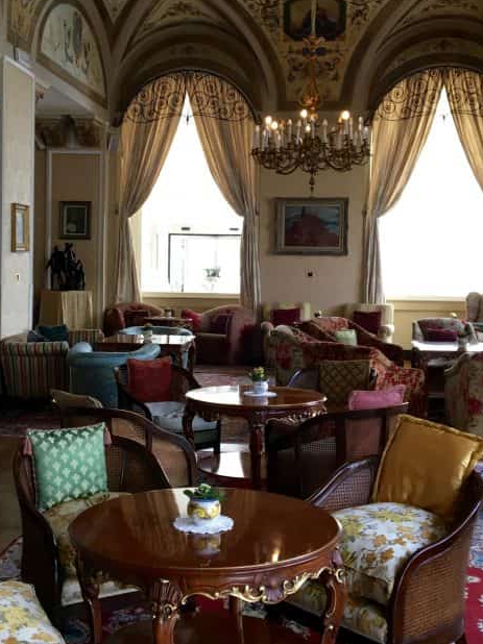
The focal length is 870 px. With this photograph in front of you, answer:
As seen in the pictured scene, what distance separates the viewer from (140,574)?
2.76 meters

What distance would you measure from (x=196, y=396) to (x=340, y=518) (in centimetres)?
258

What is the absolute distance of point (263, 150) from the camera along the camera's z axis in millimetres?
9731

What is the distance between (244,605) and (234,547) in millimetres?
1242

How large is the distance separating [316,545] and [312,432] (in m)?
2.13

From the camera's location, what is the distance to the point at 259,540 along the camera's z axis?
301 cm

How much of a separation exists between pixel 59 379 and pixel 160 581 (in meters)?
6.52

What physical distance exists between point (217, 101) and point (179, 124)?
0.78 meters

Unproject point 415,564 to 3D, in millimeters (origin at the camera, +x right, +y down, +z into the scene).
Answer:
(617, 858, 3208)

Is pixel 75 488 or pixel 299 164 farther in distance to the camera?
pixel 299 164

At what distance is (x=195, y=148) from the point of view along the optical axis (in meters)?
14.6

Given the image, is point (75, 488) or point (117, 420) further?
point (117, 420)

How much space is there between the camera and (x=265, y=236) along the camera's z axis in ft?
45.3

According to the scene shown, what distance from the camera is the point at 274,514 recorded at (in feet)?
10.9

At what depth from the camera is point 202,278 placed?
14.8 meters

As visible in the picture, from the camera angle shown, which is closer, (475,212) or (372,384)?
(372,384)

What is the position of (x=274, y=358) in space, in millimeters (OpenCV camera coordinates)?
(318, 349, 8439)

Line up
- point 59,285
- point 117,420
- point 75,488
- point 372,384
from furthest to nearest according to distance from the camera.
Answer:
point 59,285, point 372,384, point 117,420, point 75,488

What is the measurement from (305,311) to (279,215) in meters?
1.60

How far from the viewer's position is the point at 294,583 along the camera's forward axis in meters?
2.87

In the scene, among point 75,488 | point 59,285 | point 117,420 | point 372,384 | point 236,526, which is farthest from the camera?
point 59,285

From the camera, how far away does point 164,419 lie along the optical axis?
666 cm

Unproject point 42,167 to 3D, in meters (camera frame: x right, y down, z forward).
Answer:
(-3.20, -2.48, 13.70)
